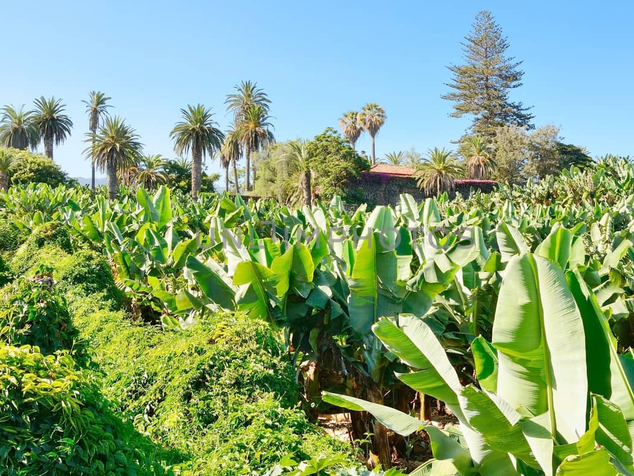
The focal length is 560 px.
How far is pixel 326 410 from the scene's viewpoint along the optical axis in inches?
247

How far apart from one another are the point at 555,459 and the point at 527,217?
31.3ft

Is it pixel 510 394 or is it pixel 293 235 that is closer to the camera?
pixel 510 394

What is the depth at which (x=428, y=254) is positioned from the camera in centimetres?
556

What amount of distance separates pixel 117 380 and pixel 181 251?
2.89m

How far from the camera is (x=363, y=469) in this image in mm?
2368

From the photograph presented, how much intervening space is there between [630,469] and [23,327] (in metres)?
3.27

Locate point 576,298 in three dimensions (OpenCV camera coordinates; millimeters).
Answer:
(1174, 273, 2514)

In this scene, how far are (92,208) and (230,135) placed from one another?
43.6m

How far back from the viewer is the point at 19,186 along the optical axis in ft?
95.1

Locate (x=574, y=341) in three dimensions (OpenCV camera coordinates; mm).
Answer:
(1028, 414, 2218)

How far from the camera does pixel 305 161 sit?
45.5m

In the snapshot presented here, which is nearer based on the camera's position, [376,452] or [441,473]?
[441,473]

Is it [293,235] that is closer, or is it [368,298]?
[368,298]

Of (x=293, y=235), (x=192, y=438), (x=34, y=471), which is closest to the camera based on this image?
(x=34, y=471)

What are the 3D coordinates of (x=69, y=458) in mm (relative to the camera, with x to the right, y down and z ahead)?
(-1005, 895, 2323)

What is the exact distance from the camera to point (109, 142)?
149ft

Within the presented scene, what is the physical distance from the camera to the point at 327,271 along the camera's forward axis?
18.8ft

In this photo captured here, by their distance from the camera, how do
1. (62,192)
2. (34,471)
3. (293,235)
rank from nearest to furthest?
(34,471) < (293,235) < (62,192)

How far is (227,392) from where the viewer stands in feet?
14.7

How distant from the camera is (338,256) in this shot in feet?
20.2

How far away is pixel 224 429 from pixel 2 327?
155 centimetres

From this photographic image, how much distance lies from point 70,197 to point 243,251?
1676 centimetres
